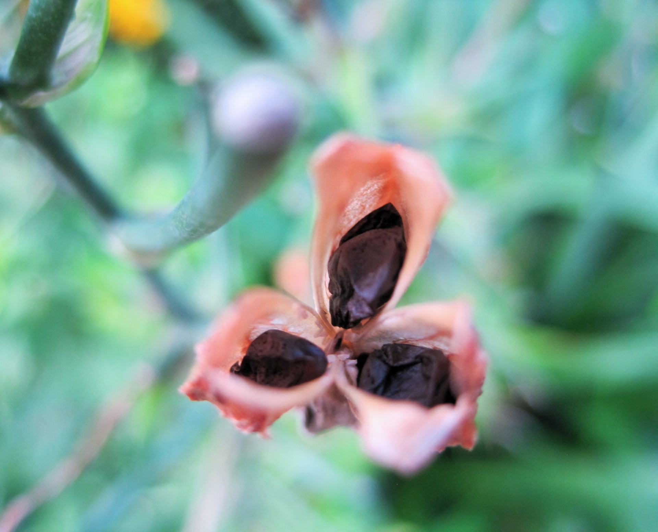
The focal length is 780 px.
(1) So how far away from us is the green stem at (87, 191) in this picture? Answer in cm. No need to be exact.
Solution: 5 cm
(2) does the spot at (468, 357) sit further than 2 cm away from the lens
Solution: Yes
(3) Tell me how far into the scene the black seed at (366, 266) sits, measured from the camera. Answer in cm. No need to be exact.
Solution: 4 cm
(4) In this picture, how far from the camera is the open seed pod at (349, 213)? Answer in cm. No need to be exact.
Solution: 4 cm
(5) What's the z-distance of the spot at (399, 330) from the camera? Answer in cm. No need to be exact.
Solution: 4 cm
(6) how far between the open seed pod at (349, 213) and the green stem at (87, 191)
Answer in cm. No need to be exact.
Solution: 2 cm
